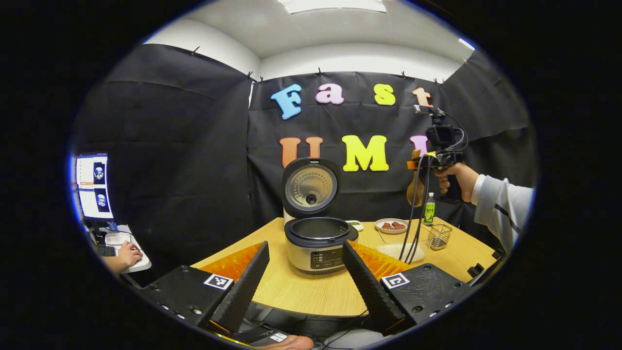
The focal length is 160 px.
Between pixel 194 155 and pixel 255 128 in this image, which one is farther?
pixel 255 128

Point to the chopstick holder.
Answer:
[439,236]

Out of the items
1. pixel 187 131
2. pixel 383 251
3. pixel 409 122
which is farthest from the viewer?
pixel 409 122

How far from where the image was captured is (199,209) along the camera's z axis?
75.6 centimetres

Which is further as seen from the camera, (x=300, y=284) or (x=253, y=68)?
(x=253, y=68)

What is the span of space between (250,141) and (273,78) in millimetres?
727

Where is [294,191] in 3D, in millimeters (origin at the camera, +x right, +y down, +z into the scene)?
(-56, 56, 562)

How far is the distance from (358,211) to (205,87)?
57.69 inches

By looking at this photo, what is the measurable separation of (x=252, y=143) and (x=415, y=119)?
4.284 feet

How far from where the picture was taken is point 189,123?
2.169 feet

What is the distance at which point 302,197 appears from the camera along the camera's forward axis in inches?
22.72

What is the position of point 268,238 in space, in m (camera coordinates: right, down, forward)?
(-0.190, 0.320, 0.648)

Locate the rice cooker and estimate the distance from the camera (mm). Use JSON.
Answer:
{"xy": [316, 238], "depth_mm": 391}

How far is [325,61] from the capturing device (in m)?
1.074

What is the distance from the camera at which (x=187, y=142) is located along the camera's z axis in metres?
0.673

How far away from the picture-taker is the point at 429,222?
2.096 ft

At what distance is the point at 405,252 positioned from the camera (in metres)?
0.409

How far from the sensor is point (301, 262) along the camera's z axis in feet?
1.236

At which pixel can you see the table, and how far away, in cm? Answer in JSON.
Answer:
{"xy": [301, 292], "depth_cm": 29.7}

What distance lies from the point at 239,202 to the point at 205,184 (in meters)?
0.311
